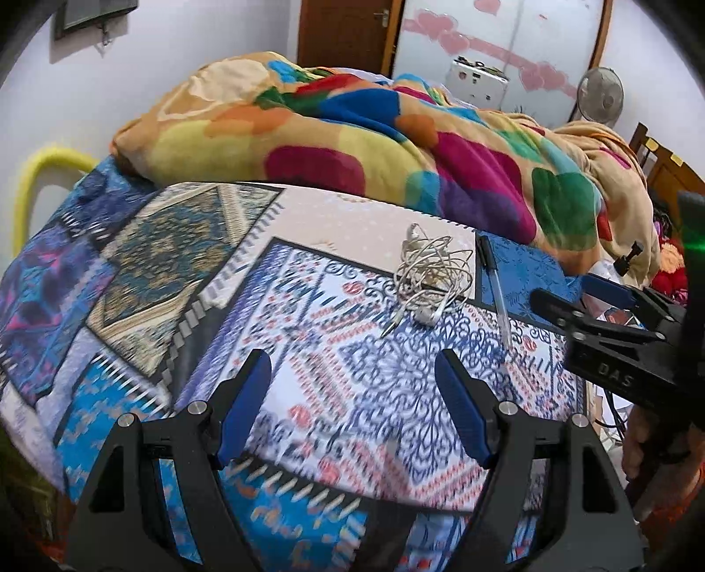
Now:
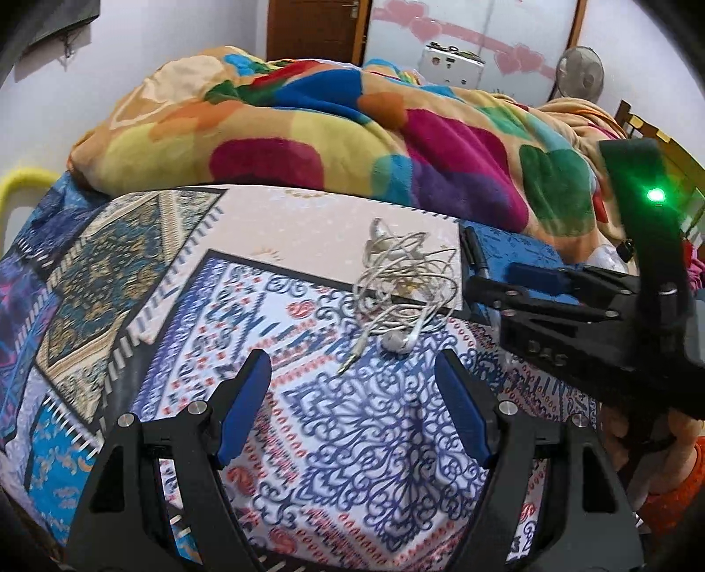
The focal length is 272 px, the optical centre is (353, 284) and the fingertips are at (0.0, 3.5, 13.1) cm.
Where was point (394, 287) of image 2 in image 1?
[423, 277]
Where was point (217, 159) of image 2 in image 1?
[271, 161]
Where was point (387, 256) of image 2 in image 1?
[420, 253]
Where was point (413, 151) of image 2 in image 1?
[442, 169]
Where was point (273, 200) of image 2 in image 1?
[327, 202]
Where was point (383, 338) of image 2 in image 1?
[415, 313]
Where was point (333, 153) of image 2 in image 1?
[374, 165]
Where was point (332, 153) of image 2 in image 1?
[372, 165]
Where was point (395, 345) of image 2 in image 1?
[424, 318]
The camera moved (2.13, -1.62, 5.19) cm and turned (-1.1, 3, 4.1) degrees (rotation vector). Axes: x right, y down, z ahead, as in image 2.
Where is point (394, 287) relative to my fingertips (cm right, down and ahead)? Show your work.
Match in image 1: (423, 277)
Lens distortion: small
Corrected for the turn = (423, 277) rotated by (1.1, -3, -4.1) degrees = (407, 267)
Disparity in y = 267 - 287 = -20 px
Pixels from centre = 267 - 284 = -17 px
Depth = (focal length × move down - pixels from centre × move ahead) / disparity = (272 × (-1.62) - (-17) × 5.19) / (-20) = (-440.64 - (-88.23)) / (-20) = -352.41 / (-20) = 17.6 cm
Right of the camera = (x - centre x) × depth / focal length = (394 - 353) × 17.6 / 272 = 2.7 cm
Down from the camera = (y - centre y) × depth / focal length = (287 - 284) × 17.6 / 272 = 0.2 cm
From the fingertips = (right, down, depth) - fingertips = (2.7, 0.2, 17.6) - (0.0, 3.5, 13.1) = (2.7, -3.3, 4.5) cm
Is that point where the fingertips would close? no
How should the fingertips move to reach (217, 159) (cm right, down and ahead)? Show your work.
Match in image 1: (271, 161)
Lens distortion: too large to triangulate
Depth by eye ≈ 25.9 cm
Right of the camera ≈ -15.6 cm
Down from the camera ≈ -14.3 cm
From the fingertips = (right, down, depth) - fingertips = (-15.6, -14.3, 25.9) - (0.0, 3.5, 13.1) = (-15.6, -17.8, 12.8) cm
Is that point where the fingertips would close? no
